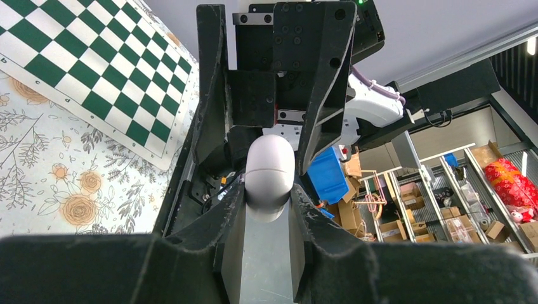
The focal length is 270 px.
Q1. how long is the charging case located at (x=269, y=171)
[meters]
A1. 0.044

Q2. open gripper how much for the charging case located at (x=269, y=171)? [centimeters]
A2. 2.3

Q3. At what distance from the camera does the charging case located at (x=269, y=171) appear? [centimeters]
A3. 12.5

